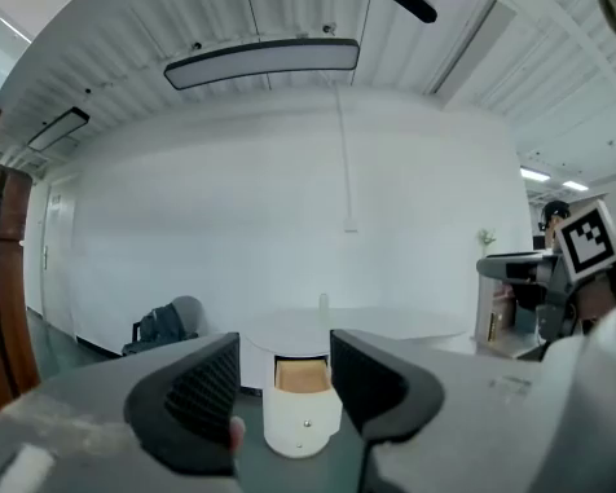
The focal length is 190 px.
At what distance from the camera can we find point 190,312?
4.198 feet

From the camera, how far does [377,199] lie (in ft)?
4.47

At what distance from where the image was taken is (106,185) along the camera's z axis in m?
1.31

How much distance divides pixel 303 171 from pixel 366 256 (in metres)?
0.75

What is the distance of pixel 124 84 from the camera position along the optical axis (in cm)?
89.8

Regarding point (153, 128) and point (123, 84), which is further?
point (153, 128)

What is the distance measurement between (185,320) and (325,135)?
5.833 feet

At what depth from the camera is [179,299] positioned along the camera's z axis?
128.0 cm

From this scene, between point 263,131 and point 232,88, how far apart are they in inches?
21.73

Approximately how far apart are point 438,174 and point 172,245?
2175mm

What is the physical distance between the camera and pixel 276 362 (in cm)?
84.3

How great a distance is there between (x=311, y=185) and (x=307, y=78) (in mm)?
956

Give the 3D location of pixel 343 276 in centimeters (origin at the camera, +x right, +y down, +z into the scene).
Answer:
(24.4, 20.4, 134.3)

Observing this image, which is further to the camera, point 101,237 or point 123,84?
point 101,237

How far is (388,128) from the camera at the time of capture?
1.38 m

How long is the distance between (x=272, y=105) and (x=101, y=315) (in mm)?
2617

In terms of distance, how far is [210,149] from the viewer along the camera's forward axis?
1.34m

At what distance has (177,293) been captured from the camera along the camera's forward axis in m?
1.31

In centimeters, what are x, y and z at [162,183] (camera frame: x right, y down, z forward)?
(-122.6, -53.7, 132.8)

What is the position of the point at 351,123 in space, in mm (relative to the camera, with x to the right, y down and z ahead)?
(365, -955, 1375)
